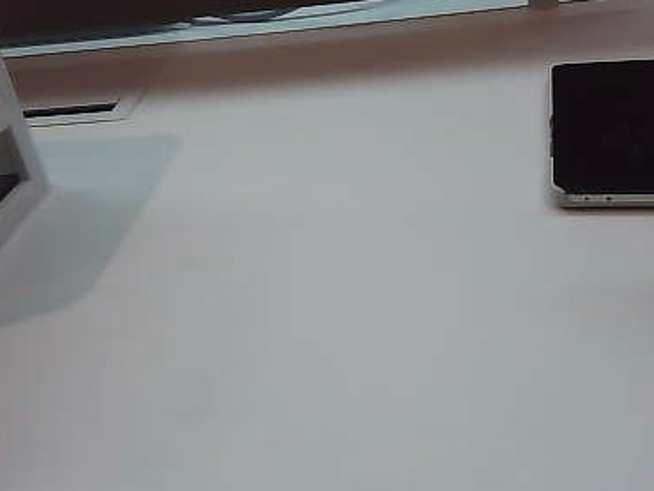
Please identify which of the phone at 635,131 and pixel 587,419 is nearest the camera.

The closer one is pixel 587,419.

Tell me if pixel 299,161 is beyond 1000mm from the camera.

no

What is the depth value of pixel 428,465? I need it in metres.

Around 0.257m.

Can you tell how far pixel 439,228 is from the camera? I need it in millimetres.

About 370mm from the camera.

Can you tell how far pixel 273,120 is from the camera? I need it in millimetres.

Around 493mm.

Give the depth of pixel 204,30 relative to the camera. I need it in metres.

I'd say 0.648m.

